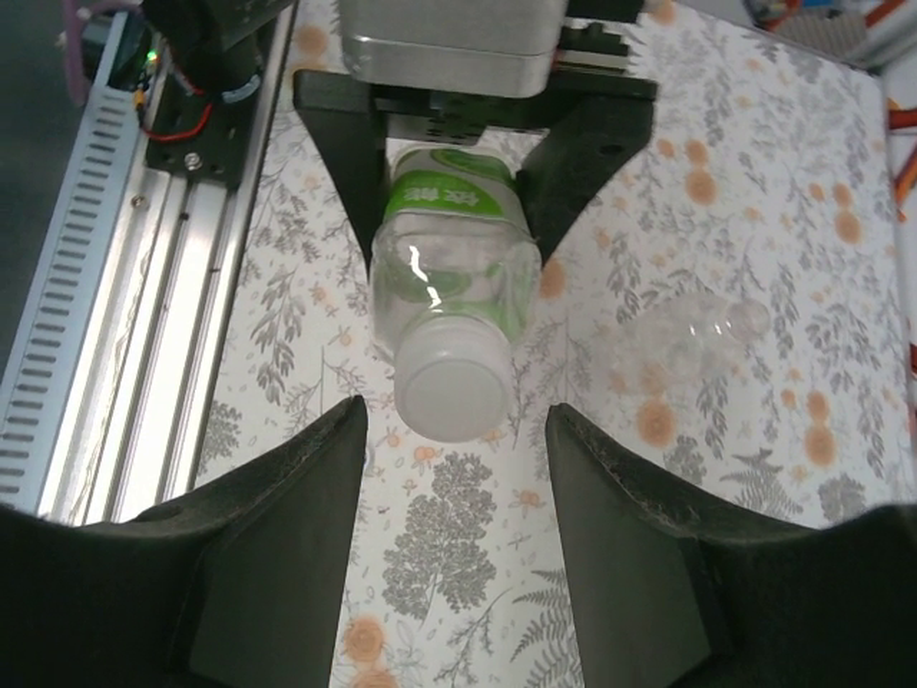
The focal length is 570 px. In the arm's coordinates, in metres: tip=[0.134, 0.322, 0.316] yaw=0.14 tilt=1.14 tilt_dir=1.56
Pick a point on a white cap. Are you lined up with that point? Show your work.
White cap: at (453, 364)
Spot straight below the gripper: (454, 414)
Offset right in the image ≈ -0.003 m
Offset up in the image ≈ 0.012 m
Image right, in the arm's axes = (cos(yaw), sin(yaw)) = (cos(0.14), sin(0.14)) = (0.990, 0.140)
Image up, in the arm's axes = (-sin(yaw), cos(yaw)) = (-0.140, 0.990)
Move = offset right × image right + offset up × image up = -0.003 × (0.990, 0.140) + 0.012 × (-0.140, 0.990) = (-0.005, 0.011) m
New position = tip + move = (0.134, 0.322) + (-0.005, 0.011) = (0.129, 0.333) m
Distance to move = √((-0.005)² + 0.011²) = 0.012 m
Lined up (within 0.02 m)? 0.012 < 0.02, so yes
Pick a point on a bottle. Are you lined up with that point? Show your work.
Bottle: at (456, 261)
Spot straight below the gripper: (454, 414)
Offset right in the image ≈ 0.002 m
Offset up in the image ≈ 0.046 m
Image right, in the arm's axes = (cos(yaw), sin(yaw)) = (cos(0.14), sin(0.14)) = (0.990, 0.140)
Image up, in the arm's axes = (-sin(yaw), cos(yaw)) = (-0.140, 0.990)
Move = offset right × image right + offset up × image up = 0.002 × (0.990, 0.140) + 0.046 × (-0.140, 0.990) = (-0.004, 0.046) m
New position = tip + move = (0.134, 0.322) + (-0.004, 0.046) = (0.130, 0.368) m
Distance to move = √((-0.004)² + 0.046²) = 0.046 m
Lined up (within 0.02 m)? 0.046 ≥ 0.02, so no
